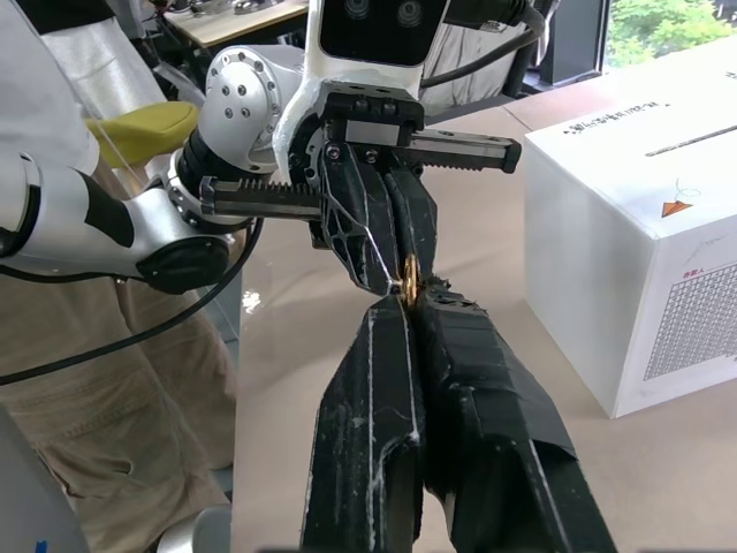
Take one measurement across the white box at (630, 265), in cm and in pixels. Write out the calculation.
Real size ≈ 19.3 cm
Endpoints: (630, 104), (630, 411)
Apparent size = 411 − 104 = 307 px
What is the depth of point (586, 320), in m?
0.280
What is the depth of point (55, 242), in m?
0.270
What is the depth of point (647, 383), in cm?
26.1
